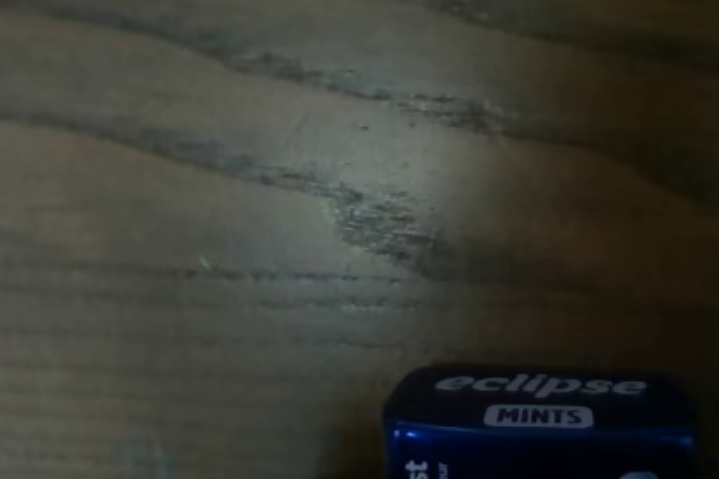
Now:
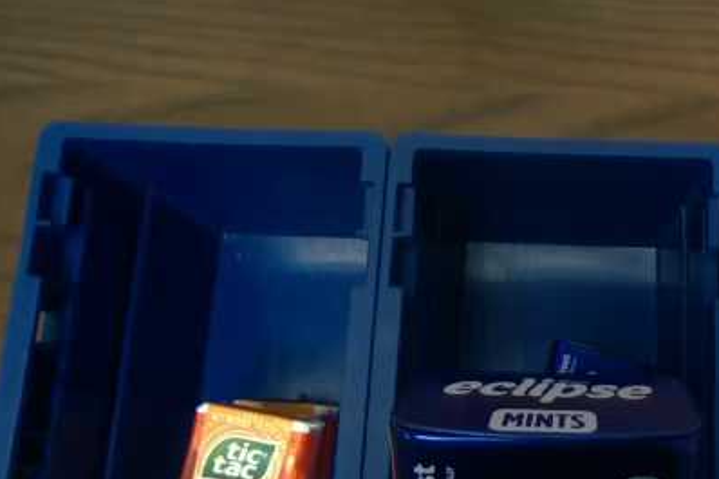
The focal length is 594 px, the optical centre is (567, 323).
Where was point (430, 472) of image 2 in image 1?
on the gripper
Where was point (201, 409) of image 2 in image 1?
out of view
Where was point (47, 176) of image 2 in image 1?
out of view
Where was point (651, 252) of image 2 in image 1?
out of view
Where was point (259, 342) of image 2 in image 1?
out of view
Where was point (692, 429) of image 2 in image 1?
on the gripper
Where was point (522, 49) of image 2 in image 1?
out of view
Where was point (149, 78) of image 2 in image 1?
out of view
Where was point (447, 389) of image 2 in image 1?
on the gripper
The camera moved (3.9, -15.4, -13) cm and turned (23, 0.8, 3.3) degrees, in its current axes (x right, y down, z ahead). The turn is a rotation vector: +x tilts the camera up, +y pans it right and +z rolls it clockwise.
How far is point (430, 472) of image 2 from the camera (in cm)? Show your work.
Match in image 1: it moves with the camera, so can't triangulate
Depth by eye ~ 7.3 cm
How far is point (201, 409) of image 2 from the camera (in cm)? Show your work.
Match in image 1: out of view, so can't triangulate
Depth by eye ~ 19.1 cm
